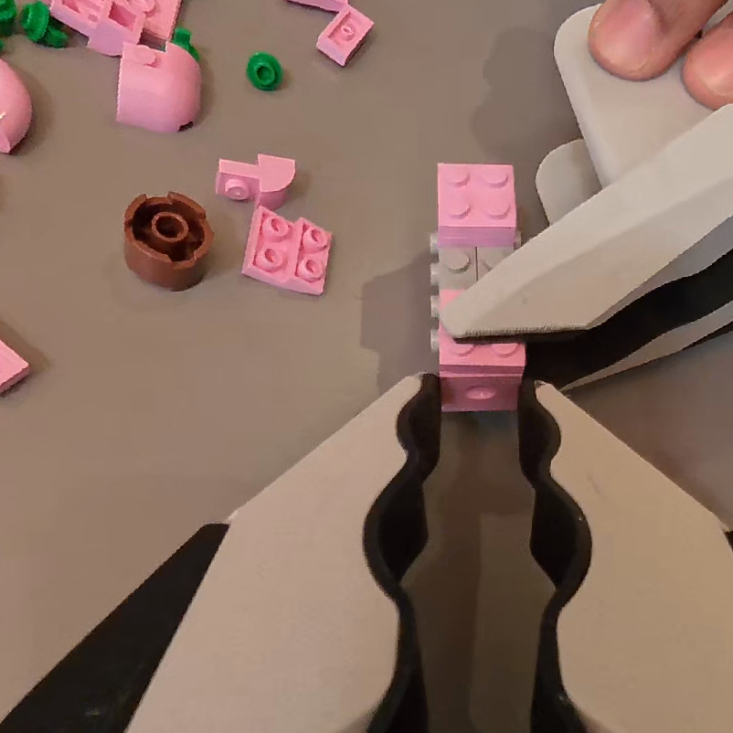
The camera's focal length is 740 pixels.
| pixel (x=313, y=272) distance from viewpoint | 169 mm |
| estimated 3D distance, pixel (x=427, y=174) to pixel (x=677, y=18) | 73 mm |
| sensor-to-pixel (x=173, y=611) distance | 84 mm |
| deeper of pixel (x=332, y=494) and pixel (x=427, y=174) | pixel (x=427, y=174) |
| pixel (x=173, y=611) ↔ pixel (x=332, y=494) distance | 26 mm |
| depth at pixel (x=424, y=398) | 123 mm |
| pixel (x=313, y=272) distance from pixel (x=424, y=398) | 56 mm |
